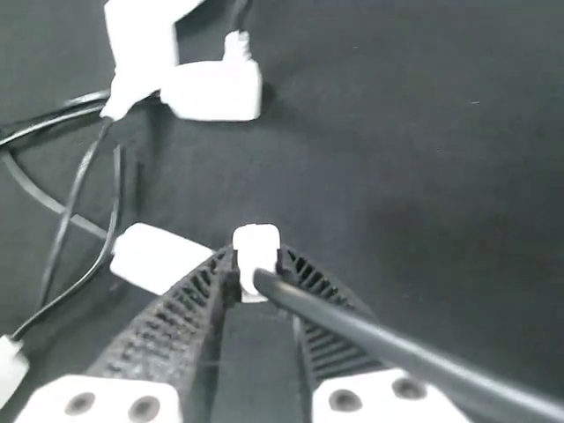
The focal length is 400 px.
The extra depth of pixel (256, 77) over the small white plug located at (256, 240) is 9 cm.
Pixel (453, 74) is at a depth of 24 cm.
Of pixel (198, 119) and pixel (347, 330), the one nearer the lens is pixel (347, 330).
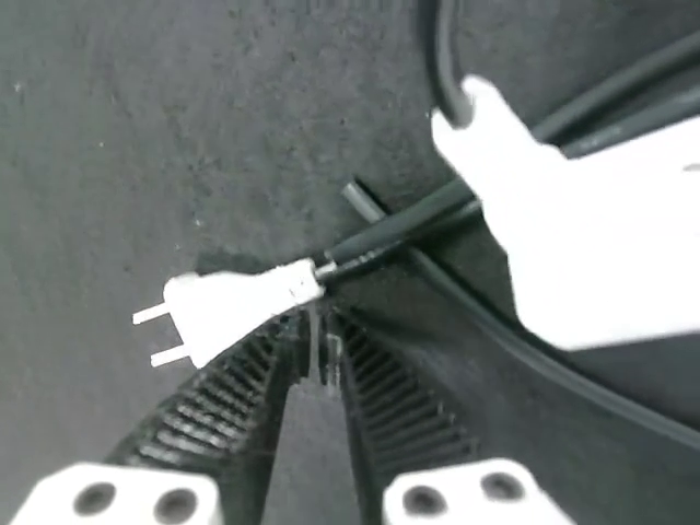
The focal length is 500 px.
The white two-prong plug located at (224, 312) is at a depth of 13 cm.
Of pixel (124, 15) and pixel (617, 31), the one nearer the lens is pixel (617, 31).
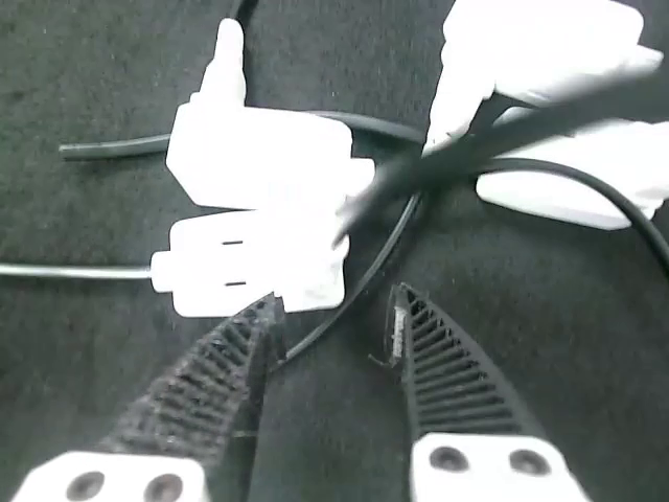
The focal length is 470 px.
Pixel (394, 161) is at a depth of 16 cm.
Of pixel (344, 208) and pixel (476, 449), the one nearer the lens is pixel (476, 449).
